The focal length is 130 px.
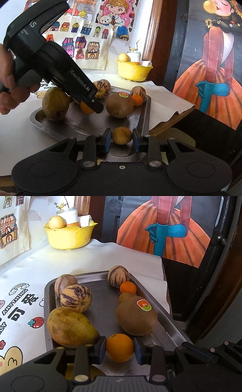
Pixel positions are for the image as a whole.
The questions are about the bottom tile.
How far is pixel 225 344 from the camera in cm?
13.6

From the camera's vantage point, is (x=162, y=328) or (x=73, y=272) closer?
(x=162, y=328)

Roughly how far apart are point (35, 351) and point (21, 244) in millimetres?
398

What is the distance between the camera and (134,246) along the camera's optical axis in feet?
2.627

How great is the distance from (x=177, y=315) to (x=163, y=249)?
0.611 m

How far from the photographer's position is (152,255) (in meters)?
0.544

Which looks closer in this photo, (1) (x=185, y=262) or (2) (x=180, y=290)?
(1) (x=185, y=262)

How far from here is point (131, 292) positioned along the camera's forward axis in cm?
26.0

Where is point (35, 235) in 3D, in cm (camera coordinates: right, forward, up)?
(-33.2, 40.5, 24.5)

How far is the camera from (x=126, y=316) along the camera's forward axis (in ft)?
0.604

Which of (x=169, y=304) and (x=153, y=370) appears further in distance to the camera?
(x=169, y=304)

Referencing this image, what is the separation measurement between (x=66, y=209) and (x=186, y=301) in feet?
3.387

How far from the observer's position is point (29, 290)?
0.251 meters

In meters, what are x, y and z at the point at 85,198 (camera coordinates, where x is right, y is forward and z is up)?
(-0.154, 0.455, 0.432)

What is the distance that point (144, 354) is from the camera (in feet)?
0.324

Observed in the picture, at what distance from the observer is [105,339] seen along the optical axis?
0.430 feet

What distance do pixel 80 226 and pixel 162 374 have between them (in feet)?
1.810
